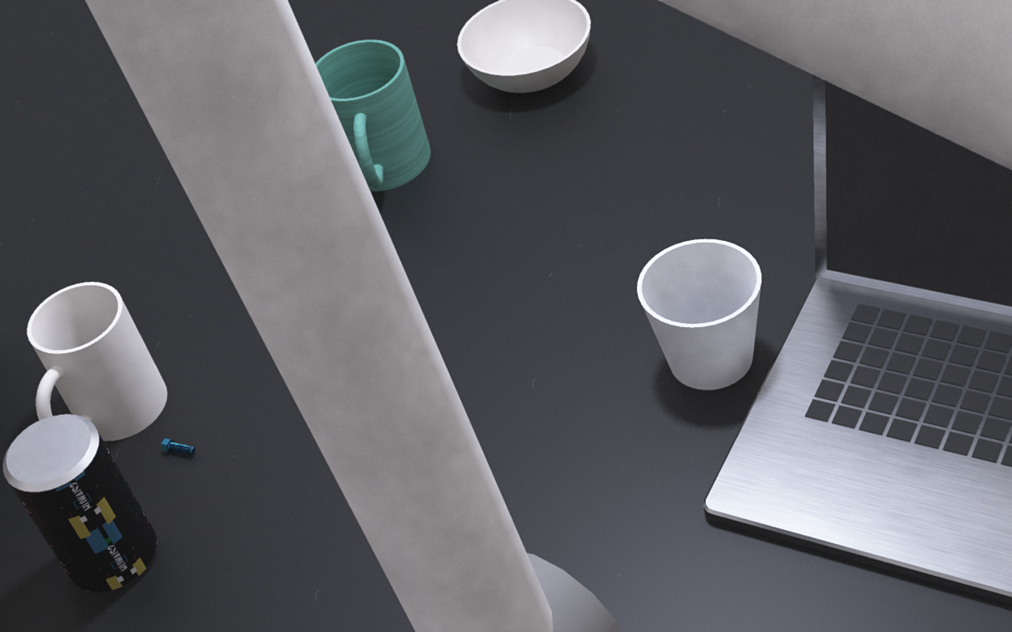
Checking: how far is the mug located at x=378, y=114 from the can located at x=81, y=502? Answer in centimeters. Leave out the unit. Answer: 43
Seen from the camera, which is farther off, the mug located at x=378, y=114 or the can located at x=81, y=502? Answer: mug
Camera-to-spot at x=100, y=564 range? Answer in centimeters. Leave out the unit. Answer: 114
